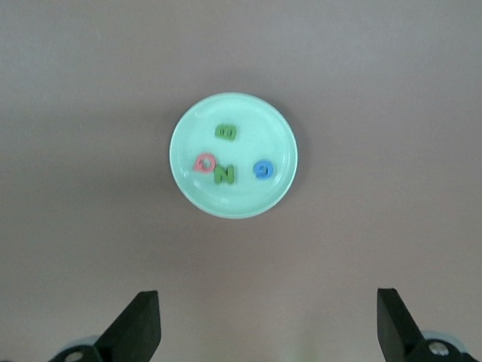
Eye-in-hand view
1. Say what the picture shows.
The picture shows a mint green plate with a few small colourful letter-shaped pieces on a plain surface, with two dark gripper fingers at the lower edge.
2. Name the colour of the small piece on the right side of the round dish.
Blue
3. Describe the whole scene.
A round mint green plate sits on a plain grey-beige surface, holding four small letter-like pieces: two green, one pink and one blue. Two dark gripper fingers reach in from the bottom left and bottom right corners.
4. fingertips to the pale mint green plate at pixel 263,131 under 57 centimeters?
Yes.
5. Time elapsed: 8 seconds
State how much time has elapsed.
8 seconds
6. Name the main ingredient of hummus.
Chickpeas
